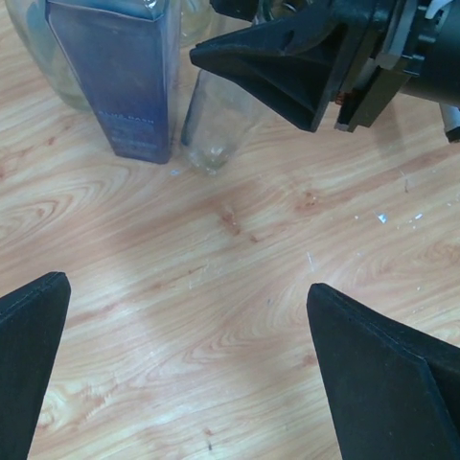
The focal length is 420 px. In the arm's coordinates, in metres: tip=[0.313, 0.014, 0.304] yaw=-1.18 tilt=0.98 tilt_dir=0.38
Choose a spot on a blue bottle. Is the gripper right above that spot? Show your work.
Blue bottle: at (121, 77)
Spot straight below the gripper: (184, 281)
Error right in the picture ≈ -0.039 m
Error up in the picture ≈ 0.116 m
Picture right, in the arm's axes = (cos(yaw), sin(yaw)) = (cos(-1.18), sin(-1.18)) = (0.381, -0.925)
Picture up, in the arm's axes = (-sin(yaw), cos(yaw)) = (0.925, 0.381)
Move = error right × picture right + error up × picture up = -0.039 × (0.381, -0.925) + 0.116 × (0.925, 0.381) = (0.092, 0.080) m
Target = tip + move = (0.313, 0.014) + (0.092, 0.080) = (0.405, 0.094) m
Length of the move = √(0.092² + 0.080²) = 0.122 m
Lined up (within 0.02 m)? 0.122 ≥ 0.02, so no
